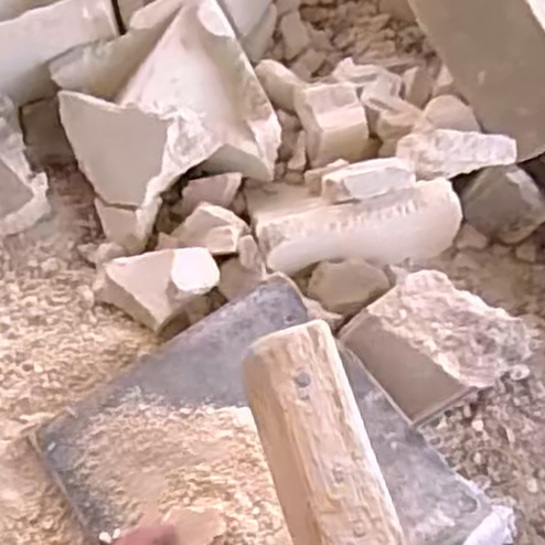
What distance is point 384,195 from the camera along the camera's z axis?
27.74 inches

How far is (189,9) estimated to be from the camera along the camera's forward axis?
0.767 m

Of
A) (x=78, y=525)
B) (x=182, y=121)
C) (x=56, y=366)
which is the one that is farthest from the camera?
(x=182, y=121)

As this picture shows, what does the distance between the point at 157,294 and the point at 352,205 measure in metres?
0.179

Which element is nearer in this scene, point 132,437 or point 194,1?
point 132,437

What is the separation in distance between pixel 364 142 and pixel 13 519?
448 mm

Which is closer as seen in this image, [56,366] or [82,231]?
[56,366]

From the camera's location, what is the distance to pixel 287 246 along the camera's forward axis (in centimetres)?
69.9

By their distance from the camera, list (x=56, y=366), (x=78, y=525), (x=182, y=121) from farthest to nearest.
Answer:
(x=182, y=121), (x=56, y=366), (x=78, y=525)

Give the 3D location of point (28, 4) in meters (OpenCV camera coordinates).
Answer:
(-0.229, -0.247, 0.797)

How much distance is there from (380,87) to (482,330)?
0.285 meters

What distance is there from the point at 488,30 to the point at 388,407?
1.048 feet

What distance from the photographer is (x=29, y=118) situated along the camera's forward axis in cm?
83.0

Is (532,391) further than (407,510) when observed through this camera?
Yes

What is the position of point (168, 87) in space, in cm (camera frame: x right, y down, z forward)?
(-9.2, -15.7, 73.9)

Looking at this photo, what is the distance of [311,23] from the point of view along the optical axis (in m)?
0.919

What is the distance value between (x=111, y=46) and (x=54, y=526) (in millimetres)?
439

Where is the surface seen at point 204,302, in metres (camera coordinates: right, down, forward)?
(-0.059, 0.027, 0.718)

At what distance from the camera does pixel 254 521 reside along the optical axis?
0.587 meters

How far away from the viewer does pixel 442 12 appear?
0.744 m

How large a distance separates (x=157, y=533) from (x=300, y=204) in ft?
1.129

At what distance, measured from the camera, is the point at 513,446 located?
27.76 inches

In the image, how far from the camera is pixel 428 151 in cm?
72.5
